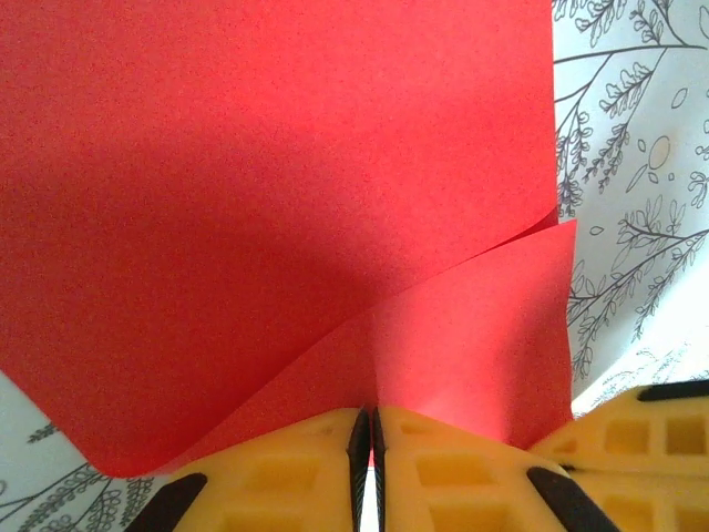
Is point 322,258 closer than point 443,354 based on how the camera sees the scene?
Yes

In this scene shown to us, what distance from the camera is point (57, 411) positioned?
0.061 meters

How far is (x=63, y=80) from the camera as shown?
50mm

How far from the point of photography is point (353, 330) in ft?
0.269

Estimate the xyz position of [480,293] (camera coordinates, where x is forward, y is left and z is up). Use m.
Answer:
(0.095, -0.027, -0.006)

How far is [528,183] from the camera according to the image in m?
0.093

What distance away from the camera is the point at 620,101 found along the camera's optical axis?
0.100 m

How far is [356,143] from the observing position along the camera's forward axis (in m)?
0.071

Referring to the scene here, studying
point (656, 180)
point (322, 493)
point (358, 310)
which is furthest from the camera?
point (656, 180)

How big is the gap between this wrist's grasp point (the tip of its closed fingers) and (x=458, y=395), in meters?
0.024

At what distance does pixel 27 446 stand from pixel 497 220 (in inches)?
3.55

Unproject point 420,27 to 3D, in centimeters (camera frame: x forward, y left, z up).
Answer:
(6.9, -1.0, 3.9)

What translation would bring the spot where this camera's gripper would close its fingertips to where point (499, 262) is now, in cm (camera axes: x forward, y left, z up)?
(0.2, -2.9, 3.5)

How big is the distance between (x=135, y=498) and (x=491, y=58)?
9.9 cm

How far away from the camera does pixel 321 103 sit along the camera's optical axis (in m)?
0.066

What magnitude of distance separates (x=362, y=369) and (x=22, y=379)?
0.179 feet

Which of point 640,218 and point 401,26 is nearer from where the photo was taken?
point 401,26

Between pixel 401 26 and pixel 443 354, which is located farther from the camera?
pixel 443 354

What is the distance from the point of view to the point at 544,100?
87 mm

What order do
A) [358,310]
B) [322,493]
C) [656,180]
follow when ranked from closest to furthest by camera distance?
[322,493]
[358,310]
[656,180]

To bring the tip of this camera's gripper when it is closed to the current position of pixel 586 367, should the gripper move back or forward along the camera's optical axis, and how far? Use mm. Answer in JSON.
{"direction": "forward", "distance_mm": 40}

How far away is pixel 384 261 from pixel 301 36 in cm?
4.0

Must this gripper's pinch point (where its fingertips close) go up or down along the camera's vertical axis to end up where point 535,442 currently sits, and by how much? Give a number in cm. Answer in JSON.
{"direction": "down", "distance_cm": 1.8}

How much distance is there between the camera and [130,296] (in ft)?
0.201

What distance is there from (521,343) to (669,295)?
7.6 cm

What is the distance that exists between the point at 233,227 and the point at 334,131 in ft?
0.072

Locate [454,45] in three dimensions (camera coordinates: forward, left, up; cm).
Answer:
(7.3, -1.6, 3.8)
